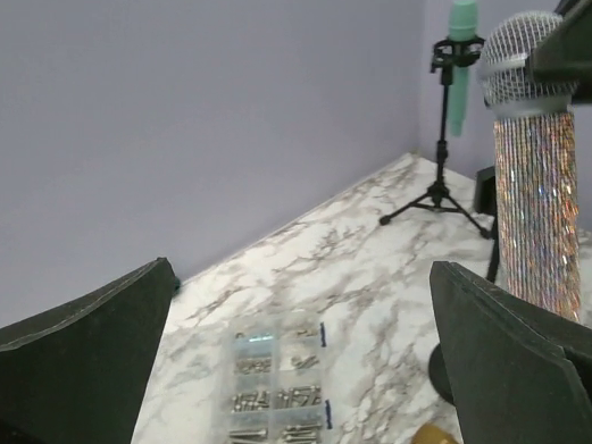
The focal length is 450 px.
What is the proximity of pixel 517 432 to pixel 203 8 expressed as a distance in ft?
2.120

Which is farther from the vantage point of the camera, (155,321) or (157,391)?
(157,391)

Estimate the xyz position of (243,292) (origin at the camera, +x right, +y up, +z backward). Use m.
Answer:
(-0.087, -0.118, -0.754)

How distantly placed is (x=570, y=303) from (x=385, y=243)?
568mm

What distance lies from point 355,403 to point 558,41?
0.496m

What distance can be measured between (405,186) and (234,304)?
0.438 m

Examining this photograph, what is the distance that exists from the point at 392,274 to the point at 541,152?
1.752ft

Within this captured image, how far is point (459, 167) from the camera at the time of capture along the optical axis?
98.3cm

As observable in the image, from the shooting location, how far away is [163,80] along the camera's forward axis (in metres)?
0.622

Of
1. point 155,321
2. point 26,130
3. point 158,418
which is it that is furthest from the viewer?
point 158,418

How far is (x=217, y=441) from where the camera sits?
0.557 m

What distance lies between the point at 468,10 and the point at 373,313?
0.497 meters

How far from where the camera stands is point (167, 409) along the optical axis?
1.982ft

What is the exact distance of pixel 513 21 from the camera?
0.219 metres

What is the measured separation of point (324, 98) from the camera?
0.812m

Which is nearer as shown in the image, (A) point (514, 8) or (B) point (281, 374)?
(B) point (281, 374)

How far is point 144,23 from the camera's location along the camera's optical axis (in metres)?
0.574

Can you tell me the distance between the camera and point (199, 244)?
31.00 inches

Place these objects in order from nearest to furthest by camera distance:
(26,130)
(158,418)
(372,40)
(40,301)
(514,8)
1. (26,130)
2. (158,418)
3. (40,301)
4. (514,8)
5. (372,40)

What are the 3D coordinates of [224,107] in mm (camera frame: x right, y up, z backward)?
(-111, 179, -698)

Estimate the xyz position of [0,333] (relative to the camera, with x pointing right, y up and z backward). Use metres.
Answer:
(-0.059, -0.022, -0.093)

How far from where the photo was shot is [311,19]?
722 mm

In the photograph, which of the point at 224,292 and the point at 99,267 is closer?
the point at 99,267
